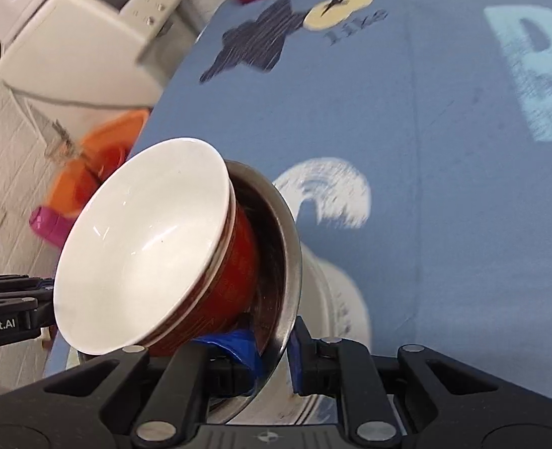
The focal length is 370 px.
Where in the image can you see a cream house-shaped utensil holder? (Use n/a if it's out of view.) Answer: n/a
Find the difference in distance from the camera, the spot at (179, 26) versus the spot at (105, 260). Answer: 62.5 centimetres
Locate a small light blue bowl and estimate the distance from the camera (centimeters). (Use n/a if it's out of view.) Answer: n/a
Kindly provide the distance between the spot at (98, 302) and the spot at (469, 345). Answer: 20.2 centimetres
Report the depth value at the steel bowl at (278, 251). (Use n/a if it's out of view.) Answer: 12.7 centimetres
